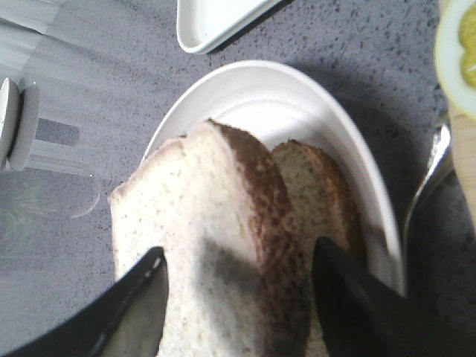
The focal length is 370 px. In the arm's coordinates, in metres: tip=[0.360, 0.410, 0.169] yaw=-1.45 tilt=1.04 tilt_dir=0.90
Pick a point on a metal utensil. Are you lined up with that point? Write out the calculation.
Metal utensil: pixel (431, 164)
Spot straight below the gripper: (244, 270)
Offset right in the image ≈ 0.045 m
Offset up in the image ≈ 0.032 m
Image right, in the arm's axes = (cos(yaw), sin(yaw)) = (cos(-1.45), sin(-1.45)) = (0.121, -0.993)
Image up, in the arm's axes = (-sin(yaw), cos(yaw)) = (0.993, 0.121)
Move = offset right × image right + offset up × image up = 0.045 × (0.121, -0.993) + 0.032 × (0.993, 0.121) = (0.037, -0.041) m
New position = tip + move = (0.360, 0.410) + (0.037, -0.041) = (0.397, 0.369) m
Length of the move = √(0.037² + (-0.041)²) = 0.055 m
Lined up (within 0.02 m)? 0.055 ≥ 0.02, so no
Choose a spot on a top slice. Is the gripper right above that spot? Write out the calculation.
Top slice: pixel (194, 224)
Spot straight below the gripper: (244, 270)
Offset right in the image ≈ -0.017 m
Offset up in the image ≈ 0.016 m
Image right, in the arm's axes = (cos(yaw), sin(yaw)) = (cos(-1.45), sin(-1.45)) = (0.121, -0.993)
Image up, in the arm's axes = (-sin(yaw), cos(yaw)) = (0.993, 0.121)
Move = offset right × image right + offset up × image up = -0.017 × (0.121, -0.993) + 0.016 × (0.993, 0.121) = (0.014, 0.019) m
New position = tip + move = (0.360, 0.410) + (0.014, 0.019) = (0.374, 0.429) m
Length of the move = √(0.014² + 0.019²) = 0.024 m
Lined up (within 0.02 m)? 0.024 ≥ 0.02, so no
